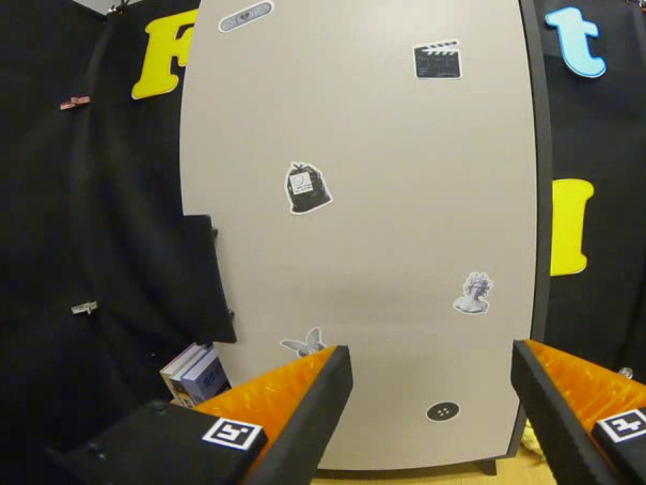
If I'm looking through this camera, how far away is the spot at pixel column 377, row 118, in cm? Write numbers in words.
twenty-eight centimetres
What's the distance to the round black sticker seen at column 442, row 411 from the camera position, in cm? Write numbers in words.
thirty-five centimetres
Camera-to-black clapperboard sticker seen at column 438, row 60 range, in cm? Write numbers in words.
twenty-six centimetres
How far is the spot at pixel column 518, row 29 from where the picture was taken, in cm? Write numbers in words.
twenty-four centimetres
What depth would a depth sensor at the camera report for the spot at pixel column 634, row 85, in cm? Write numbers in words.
sixty-one centimetres
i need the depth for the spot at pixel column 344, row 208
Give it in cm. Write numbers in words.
thirty centimetres
